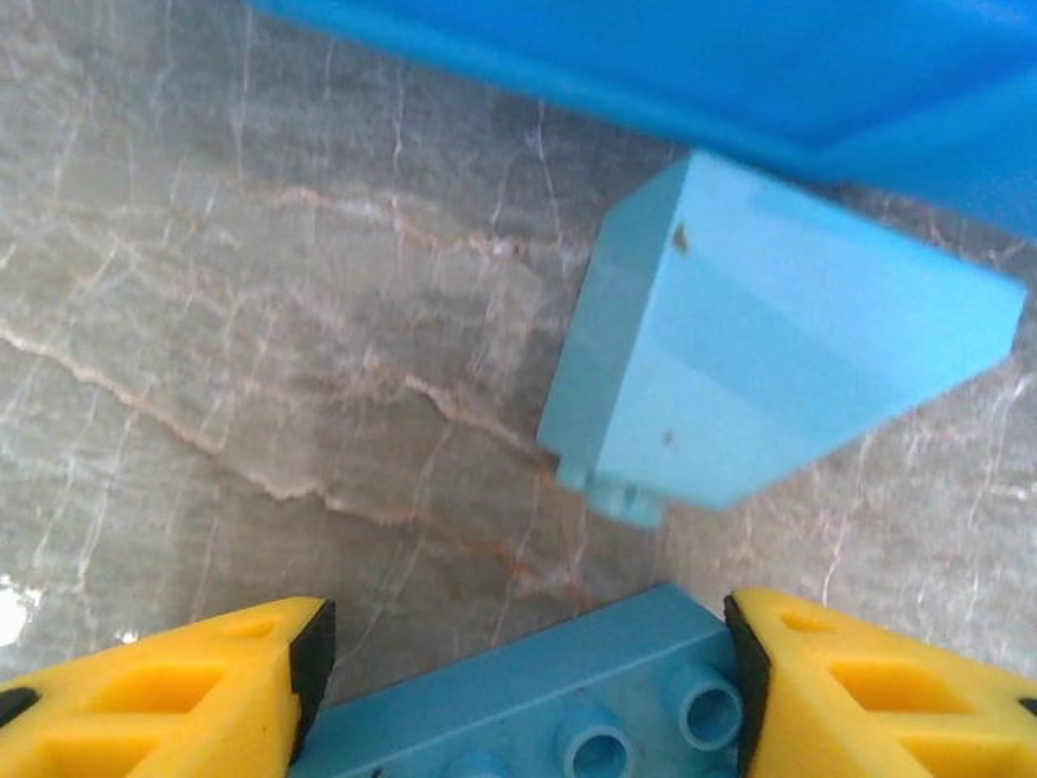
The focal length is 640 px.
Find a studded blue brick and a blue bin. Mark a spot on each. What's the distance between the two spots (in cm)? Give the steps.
Studded blue brick: pixel (757, 324), depth ≈ 7.2 cm
Blue bin: pixel (901, 96), depth ≈ 6.4 cm
Offset across the image ≈ 2.5 cm
Depth offset = 7.2 - 6.4 = 0.8 cm
Total distance = √(offset across the image² + depth offset²) = √(2.5² + 0.8²) = 2.6 cm
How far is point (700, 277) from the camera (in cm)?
7.1
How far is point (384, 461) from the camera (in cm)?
9.7
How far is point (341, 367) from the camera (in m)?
0.095
